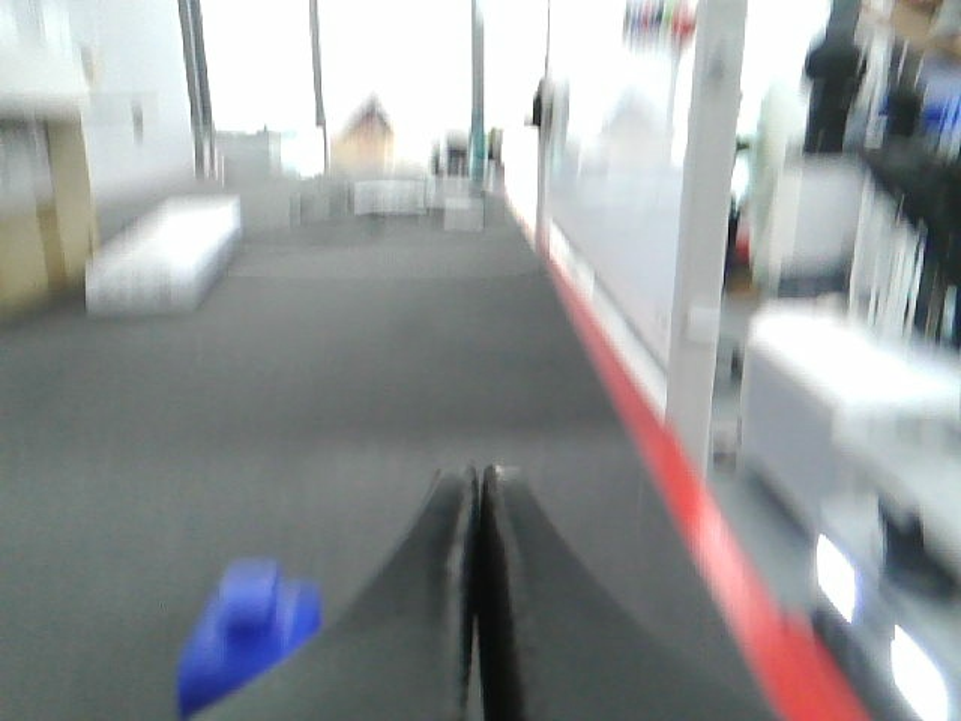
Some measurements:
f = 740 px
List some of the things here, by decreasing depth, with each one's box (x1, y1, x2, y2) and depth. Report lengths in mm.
- white metal post: [667, 0, 746, 470], 614 mm
- blue plastic object: [177, 559, 321, 718], 289 mm

